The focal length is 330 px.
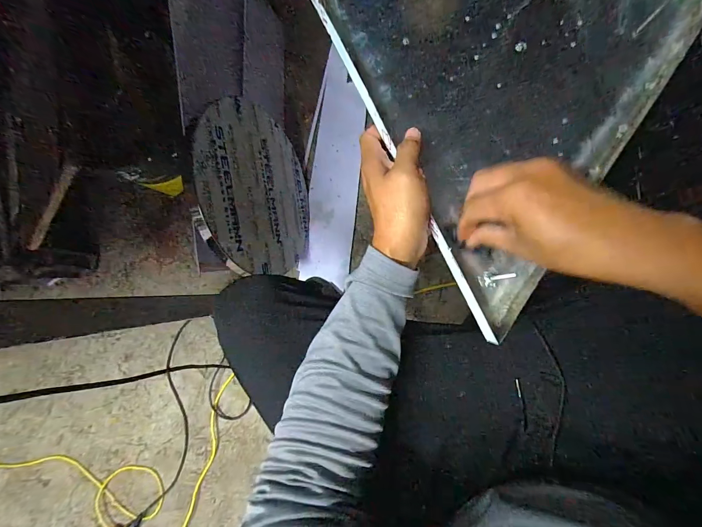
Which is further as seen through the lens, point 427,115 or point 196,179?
point 196,179

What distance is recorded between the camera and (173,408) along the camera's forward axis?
94.6 cm

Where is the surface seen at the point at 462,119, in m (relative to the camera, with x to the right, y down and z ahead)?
(0.118, -0.152, 0.348)

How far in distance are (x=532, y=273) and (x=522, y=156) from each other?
0.390 ft

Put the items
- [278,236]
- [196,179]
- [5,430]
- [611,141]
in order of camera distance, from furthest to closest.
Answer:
[5,430]
[278,236]
[196,179]
[611,141]

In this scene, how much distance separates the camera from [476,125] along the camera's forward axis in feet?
1.13

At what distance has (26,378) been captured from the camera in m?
0.93

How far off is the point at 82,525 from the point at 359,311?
1157 millimetres

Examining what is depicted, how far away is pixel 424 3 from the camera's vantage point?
36.1 centimetres

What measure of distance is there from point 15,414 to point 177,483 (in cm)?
46.8

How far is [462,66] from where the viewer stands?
35.3 centimetres

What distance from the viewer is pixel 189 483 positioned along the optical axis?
92.5 cm

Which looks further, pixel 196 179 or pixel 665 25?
pixel 196 179

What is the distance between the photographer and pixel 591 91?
338mm

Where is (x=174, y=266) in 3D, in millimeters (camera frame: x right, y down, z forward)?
(-518, 8, 974)

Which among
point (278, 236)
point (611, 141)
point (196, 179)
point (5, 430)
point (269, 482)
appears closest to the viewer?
point (269, 482)

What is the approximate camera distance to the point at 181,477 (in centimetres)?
93.4

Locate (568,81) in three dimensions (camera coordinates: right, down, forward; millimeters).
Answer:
(223, -187, 341)

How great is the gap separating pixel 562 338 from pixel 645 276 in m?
0.17

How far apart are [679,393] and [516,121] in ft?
1.00

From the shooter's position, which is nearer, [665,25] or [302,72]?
[665,25]

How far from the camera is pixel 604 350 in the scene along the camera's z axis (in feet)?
1.14

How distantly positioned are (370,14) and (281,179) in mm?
514
